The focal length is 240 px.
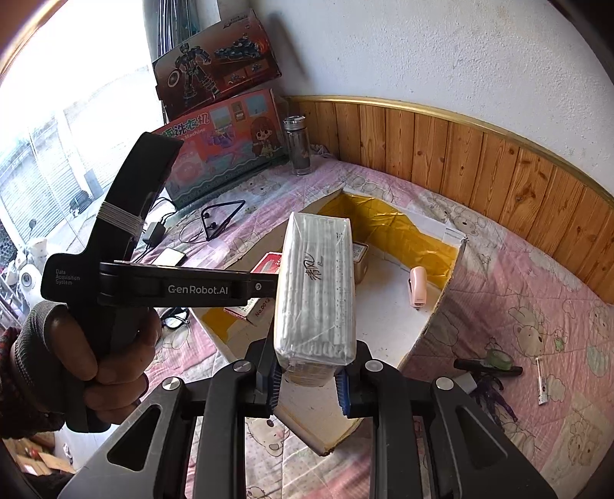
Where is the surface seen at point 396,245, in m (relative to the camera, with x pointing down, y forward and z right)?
(-0.016, 0.347, 0.138)

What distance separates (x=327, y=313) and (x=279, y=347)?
0.020 metres

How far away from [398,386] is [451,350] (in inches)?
10.22

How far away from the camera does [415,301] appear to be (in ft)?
0.960

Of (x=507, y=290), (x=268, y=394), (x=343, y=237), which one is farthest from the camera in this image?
(x=507, y=290)

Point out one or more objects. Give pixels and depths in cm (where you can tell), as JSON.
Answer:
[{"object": "dark pen", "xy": [487, 366]}, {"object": "tissue pack", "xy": [316, 291], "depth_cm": 8.3}, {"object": "small white tube", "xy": [541, 379]}, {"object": "wood-panelled wall", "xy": [499, 164]}, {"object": "storage box", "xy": [391, 320]}]

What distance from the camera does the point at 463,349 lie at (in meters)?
0.246

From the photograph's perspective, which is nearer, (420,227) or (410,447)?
(410,447)

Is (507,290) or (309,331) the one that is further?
(507,290)

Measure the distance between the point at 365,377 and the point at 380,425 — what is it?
0.077 feet

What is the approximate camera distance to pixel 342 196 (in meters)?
0.354

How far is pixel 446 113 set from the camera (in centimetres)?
36.8

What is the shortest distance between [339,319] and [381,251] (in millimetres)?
320

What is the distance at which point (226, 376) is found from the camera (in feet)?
0.228

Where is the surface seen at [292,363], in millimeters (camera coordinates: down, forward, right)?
(37, 76, -5)

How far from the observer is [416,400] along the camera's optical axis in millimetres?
62

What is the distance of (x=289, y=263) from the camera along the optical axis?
89 mm

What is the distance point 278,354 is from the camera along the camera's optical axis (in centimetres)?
7.6
